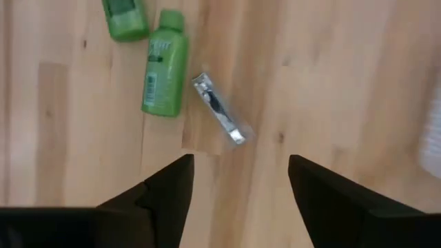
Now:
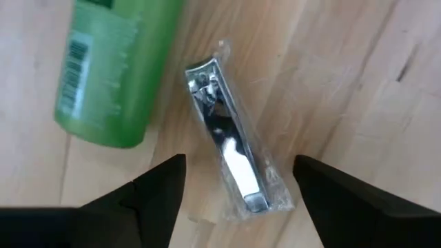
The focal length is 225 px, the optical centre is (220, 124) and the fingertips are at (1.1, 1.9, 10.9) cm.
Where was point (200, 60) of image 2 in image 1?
[197, 74]
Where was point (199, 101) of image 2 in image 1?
[199, 90]
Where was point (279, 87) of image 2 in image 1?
[235, 79]
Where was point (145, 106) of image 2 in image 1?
[178, 96]
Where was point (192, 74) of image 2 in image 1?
[195, 81]
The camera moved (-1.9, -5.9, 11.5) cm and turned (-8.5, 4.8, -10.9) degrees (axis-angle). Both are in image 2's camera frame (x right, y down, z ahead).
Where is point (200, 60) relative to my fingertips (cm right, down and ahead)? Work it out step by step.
In image 1: (197, 74)
Lens distortion: small
With the camera's turn undone = (197, 74) rotated by (8.5, -4.8, 10.9) degrees = (190, 31)
Parallax in y = 31 - 60 = -29 px
Pixels from centre = 31 - 124 = -93 px
Depth = (focal length * move down - pixels from centre * move ahead) / parallax = (225 * (-5.9) - (-93) * 11.5) / (-29) = (-1327.5 - (-1069.5)) / (-29) = -258 / (-29) = 8.9 cm
Right of the camera = (x - centre x) * depth / focal length = (200 - 220) * 8.9 / 225 = -0.8 cm
Down from the camera = (y - centre y) * depth / focal length = (60 - 124) * 8.9 / 225 = -2.5 cm
Offset = (right, down, depth) - fingertips = (-0.8, -2.5, 8.9) - (1.1, 1.9, 10.9) = (-1.9, -4.4, -2.0) cm
Between the fingers? no
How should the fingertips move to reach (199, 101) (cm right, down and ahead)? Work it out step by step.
In image 1: (199, 90)
Lens distortion: small
With the camera's turn undone = (199, 90) rotated by (8.5, -4.8, 10.9) degrees = (189, 49)
Parallax in y = 49 - 101 = -52 px
Pixels from centre = 49 - 124 = -75 px
Depth = (focal length * move down - pixels from centre * move ahead) / parallax = (225 * (-5.9) - (-75) * 11.5) / (-52) = (-1327.5 - (-862.5)) / (-52) = -465 / (-52) = 8.9 cm
Right of the camera = (x - centre x) * depth / focal length = (199 - 220) * 8.9 / 225 = -0.8 cm
Down from the camera = (y - centre y) * depth / focal length = (101 - 124) * 8.9 / 225 = -0.9 cm
Offset = (right, down, depth) - fingertips = (-0.8, -0.9, 8.9) - (1.1, 1.9, 10.9) = (-1.9, -2.8, -2.0) cm
Between the fingers? no
